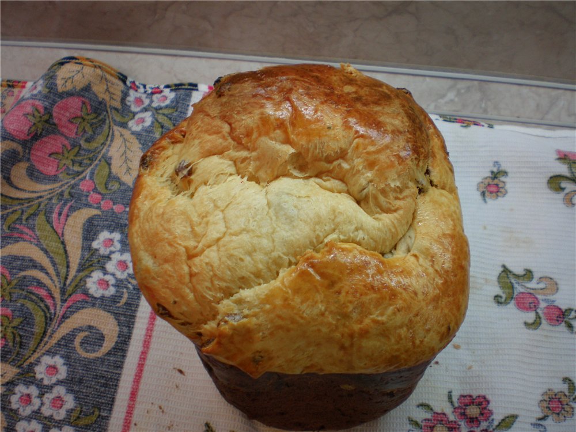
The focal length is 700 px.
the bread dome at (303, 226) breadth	175 mm
